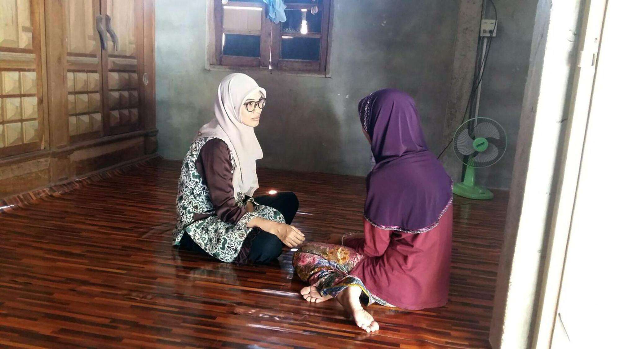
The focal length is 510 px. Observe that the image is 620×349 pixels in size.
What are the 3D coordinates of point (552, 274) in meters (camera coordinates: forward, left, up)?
(1.67, -0.79, -0.33)

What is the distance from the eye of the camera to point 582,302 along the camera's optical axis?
1650 millimetres

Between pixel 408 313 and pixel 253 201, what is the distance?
3.77 feet

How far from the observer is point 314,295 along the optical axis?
230 cm

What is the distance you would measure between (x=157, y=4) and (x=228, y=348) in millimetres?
4518

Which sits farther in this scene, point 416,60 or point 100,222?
point 416,60

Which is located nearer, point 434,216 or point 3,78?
point 434,216

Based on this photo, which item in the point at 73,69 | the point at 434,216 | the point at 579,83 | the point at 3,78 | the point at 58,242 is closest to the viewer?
the point at 579,83

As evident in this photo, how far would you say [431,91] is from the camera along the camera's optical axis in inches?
202

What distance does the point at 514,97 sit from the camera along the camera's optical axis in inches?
197

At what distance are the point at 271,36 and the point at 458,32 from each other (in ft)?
6.06

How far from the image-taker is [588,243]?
5.29 ft

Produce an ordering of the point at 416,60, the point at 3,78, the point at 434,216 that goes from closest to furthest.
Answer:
1. the point at 434,216
2. the point at 3,78
3. the point at 416,60

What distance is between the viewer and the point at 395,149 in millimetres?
2107

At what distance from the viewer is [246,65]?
5.41 meters

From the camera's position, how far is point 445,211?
6.95 ft

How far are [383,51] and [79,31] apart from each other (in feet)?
9.11

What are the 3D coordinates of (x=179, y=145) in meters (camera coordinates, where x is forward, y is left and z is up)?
(5.69, 1.45, 0.33)

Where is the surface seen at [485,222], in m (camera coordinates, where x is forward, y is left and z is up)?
(3.88, -1.32, -0.36)

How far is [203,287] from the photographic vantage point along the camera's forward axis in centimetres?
240

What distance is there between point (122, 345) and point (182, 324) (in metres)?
0.24

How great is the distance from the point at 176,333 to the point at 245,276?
63 centimetres

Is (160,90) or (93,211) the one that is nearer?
(93,211)
